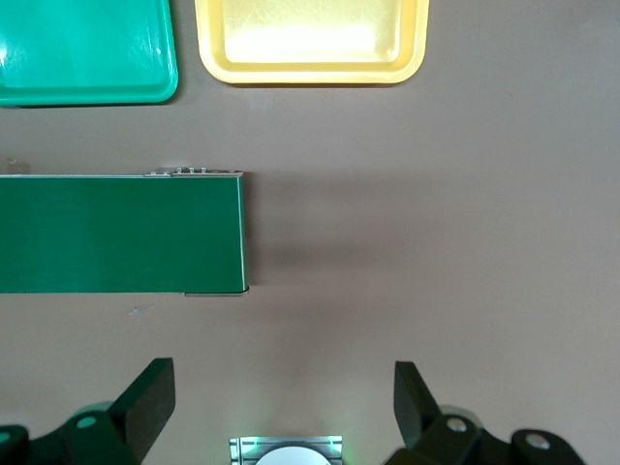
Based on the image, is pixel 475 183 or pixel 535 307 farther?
pixel 535 307

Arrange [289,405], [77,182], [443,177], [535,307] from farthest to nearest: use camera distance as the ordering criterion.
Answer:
[289,405]
[535,307]
[443,177]
[77,182]

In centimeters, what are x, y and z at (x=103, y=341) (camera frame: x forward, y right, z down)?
(58.8, -33.1, 17.0)

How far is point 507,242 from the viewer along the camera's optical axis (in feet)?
1.802

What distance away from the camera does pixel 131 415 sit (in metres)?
0.115

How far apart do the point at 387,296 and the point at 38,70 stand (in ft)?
1.822

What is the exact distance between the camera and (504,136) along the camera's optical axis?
501 millimetres

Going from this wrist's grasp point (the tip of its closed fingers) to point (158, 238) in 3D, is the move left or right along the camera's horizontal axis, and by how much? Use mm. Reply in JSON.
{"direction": "left", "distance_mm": 180}

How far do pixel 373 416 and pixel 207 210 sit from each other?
45.7cm

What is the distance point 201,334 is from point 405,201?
0.372 meters

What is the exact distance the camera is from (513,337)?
0.601m

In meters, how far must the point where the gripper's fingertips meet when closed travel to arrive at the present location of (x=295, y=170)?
0.375

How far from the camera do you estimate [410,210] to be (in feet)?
1.742

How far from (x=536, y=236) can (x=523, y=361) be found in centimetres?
22.0

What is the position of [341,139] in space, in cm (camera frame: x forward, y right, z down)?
(49.8, 3.8, -12.5)

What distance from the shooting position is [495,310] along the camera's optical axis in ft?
1.919

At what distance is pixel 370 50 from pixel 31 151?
1.516 feet

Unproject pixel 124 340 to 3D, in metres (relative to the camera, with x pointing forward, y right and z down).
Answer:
(0.588, -0.297, 0.168)

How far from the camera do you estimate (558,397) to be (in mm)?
641

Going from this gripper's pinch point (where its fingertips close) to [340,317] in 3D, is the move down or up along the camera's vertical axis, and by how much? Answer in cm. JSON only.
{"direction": "down", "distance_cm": 6.9}

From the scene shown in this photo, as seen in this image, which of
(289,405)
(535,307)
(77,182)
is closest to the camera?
(77,182)

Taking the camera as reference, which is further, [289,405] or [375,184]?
[289,405]

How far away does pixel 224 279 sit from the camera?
0.482 m

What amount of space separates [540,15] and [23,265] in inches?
28.01

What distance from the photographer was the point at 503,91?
48.3cm

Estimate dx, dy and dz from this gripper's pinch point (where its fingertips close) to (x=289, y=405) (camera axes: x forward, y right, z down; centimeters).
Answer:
(47.1, -2.9, 23.1)

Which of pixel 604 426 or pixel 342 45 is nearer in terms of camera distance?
pixel 342 45
